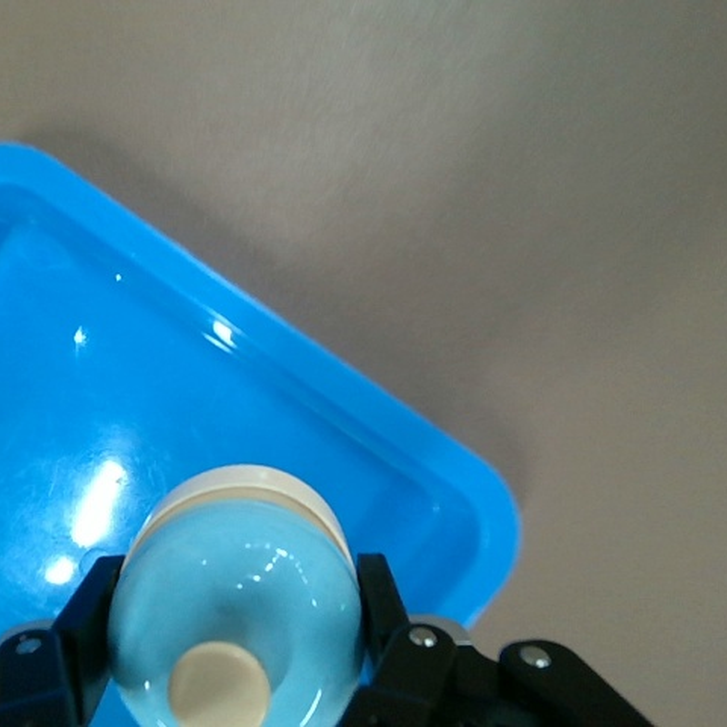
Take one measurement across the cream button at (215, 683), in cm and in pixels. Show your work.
True span ~ 1.9 cm
Edge pixels: (170, 683), (268, 683)
Apparent span = 268 - 170 = 98 px
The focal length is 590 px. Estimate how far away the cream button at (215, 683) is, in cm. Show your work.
Depth = focal length * true span / apparent span = 590 * 1.9 / 98 = 11.4 cm
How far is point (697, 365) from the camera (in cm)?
24.5
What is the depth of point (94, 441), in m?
0.253
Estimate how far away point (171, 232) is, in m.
0.245
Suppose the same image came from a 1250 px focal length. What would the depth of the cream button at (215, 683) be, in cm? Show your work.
Depth = focal length * true span / apparent span = 1250 * 1.9 / 98 = 24.2 cm
